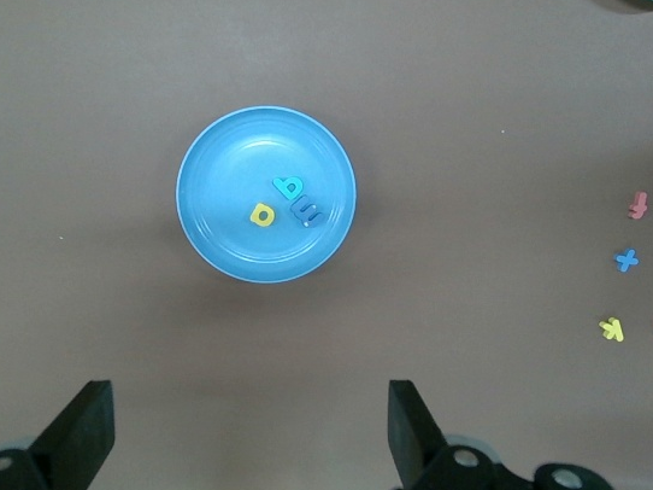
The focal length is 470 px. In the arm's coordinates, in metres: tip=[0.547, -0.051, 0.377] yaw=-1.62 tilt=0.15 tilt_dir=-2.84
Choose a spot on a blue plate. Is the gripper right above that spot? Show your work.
Blue plate: at (266, 184)
Where the gripper would land: (255, 193)
Error right in the picture ≈ 0.014 m
Error up in the picture ≈ 0.010 m
Picture right, in the arm's axes = (cos(yaw), sin(yaw)) = (cos(-1.62), sin(-1.62)) = (-0.049, -0.999)
Picture up, in the arm's axes = (-sin(yaw), cos(yaw)) = (0.999, -0.049)
Move = error right × picture right + error up × picture up = 0.014 × (-0.049, -0.999) + 0.010 × (0.999, -0.049) = (0.009, -0.014) m
Target = tip + move = (0.547, -0.051) + (0.009, -0.014) = (0.556, -0.065) m
Distance to move = √(0.009² + (-0.014)²) = 0.017 m
Lined up (within 0.02 m)? 0.017 < 0.02, so yes
